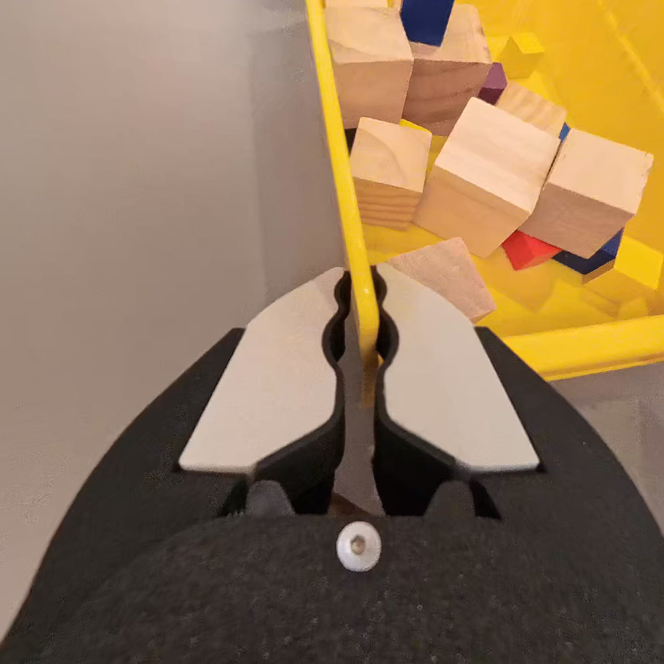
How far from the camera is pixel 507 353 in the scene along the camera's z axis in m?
0.084

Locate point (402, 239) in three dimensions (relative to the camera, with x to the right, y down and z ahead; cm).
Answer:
(4.1, -5.4, 20.2)

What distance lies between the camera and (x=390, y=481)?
164 mm

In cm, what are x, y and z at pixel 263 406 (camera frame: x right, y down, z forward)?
(-1.4, 1.5, 7.7)

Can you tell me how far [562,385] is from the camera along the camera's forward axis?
186 millimetres

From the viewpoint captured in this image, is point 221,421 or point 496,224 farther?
point 496,224

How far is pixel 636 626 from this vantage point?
43 millimetres

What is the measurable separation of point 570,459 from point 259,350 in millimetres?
68

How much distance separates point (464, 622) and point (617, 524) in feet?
0.098

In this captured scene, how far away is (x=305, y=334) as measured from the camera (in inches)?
3.70

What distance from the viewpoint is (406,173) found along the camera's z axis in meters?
0.171

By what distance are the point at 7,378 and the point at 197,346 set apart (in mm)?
79

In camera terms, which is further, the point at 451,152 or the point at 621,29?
the point at 621,29

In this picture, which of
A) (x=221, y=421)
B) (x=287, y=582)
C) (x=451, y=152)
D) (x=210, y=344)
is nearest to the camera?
(x=287, y=582)

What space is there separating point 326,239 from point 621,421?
185mm

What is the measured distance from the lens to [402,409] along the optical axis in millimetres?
74

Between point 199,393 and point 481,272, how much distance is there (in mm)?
172

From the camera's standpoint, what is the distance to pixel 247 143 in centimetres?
21.7

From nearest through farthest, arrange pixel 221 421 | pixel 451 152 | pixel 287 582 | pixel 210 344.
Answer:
1. pixel 287 582
2. pixel 221 421
3. pixel 451 152
4. pixel 210 344

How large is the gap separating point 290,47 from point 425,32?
0.112 meters

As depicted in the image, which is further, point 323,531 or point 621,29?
point 621,29

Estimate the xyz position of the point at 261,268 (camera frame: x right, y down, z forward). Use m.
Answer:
(-0.037, -0.035, 0.196)

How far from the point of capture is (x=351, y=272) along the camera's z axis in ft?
0.357
